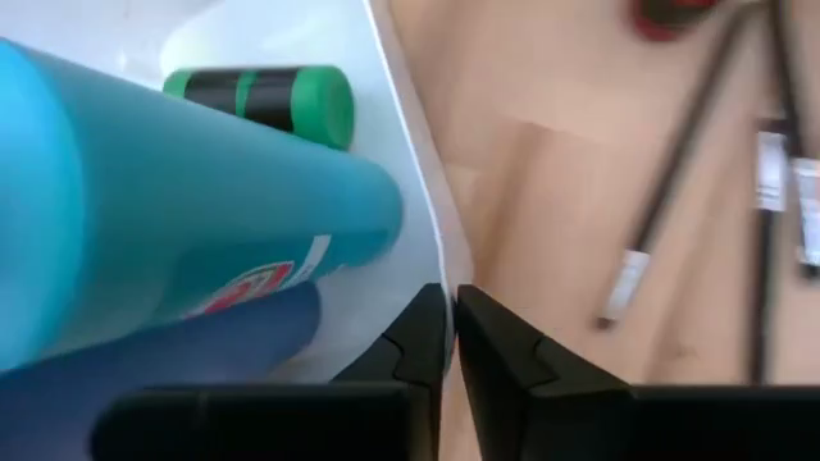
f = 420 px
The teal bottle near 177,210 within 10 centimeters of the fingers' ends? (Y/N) Y
